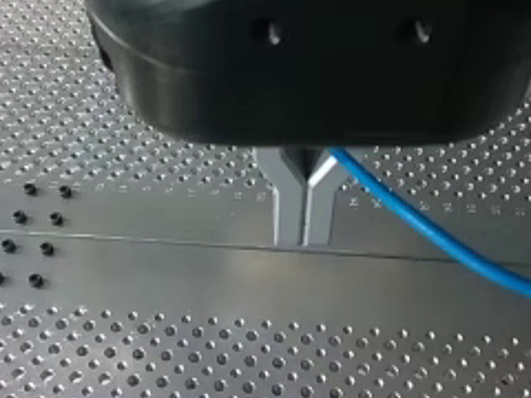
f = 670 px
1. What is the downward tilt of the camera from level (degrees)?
50
